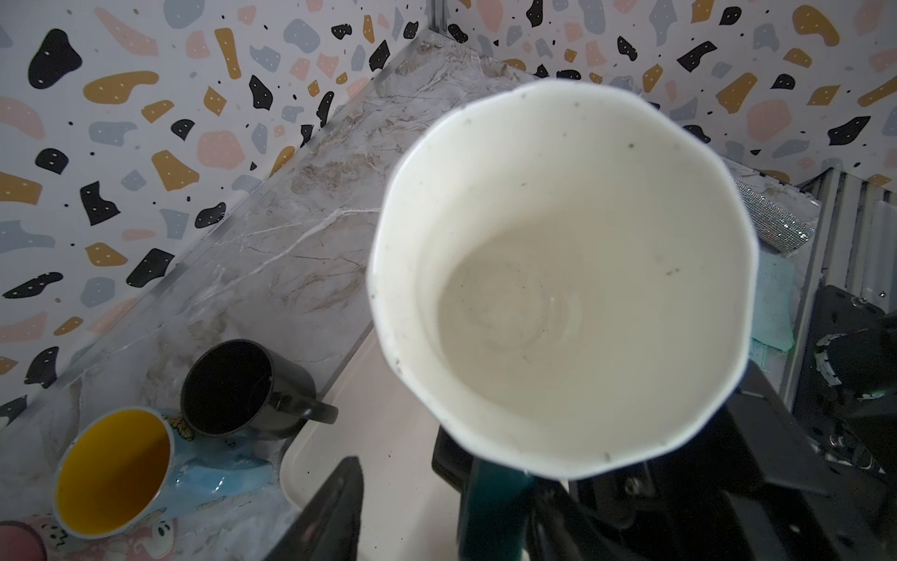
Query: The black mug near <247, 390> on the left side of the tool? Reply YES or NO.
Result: YES
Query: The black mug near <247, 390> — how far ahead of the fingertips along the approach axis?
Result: Looks like 20.3 cm.
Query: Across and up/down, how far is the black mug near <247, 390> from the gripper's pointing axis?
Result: It's 20.8 cm to the left and 15.1 cm down in the gripper's frame.
